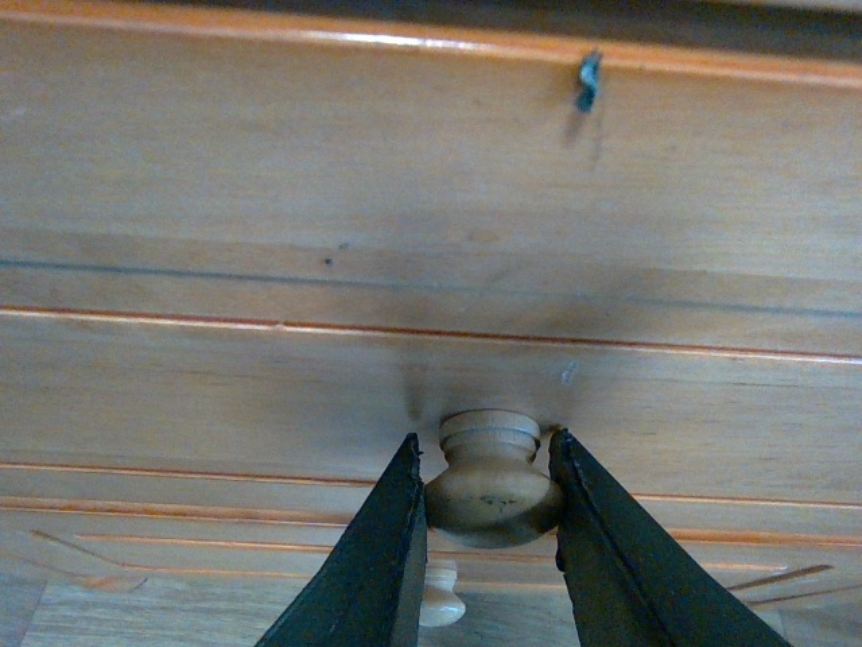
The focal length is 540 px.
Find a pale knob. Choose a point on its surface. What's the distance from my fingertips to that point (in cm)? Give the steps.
Where the fingertips would meet: at (474, 450), depth ≈ 10.0 cm
Pale knob: at (492, 499), depth ≈ 8.2 cm
Forward = object depth - fingertip depth = 8.2 - 10.0 = -1.8 cm
Right of the fingertips ≈ 0.1 cm
Down from the fingertips ≈ 0.3 cm
Distance = √(forward² + right² + down²) = √((-1.8)² + 0.1² + 0.3²) = 1.8 cm
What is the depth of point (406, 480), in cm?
8.1
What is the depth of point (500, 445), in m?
0.087
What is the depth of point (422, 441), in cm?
10.2
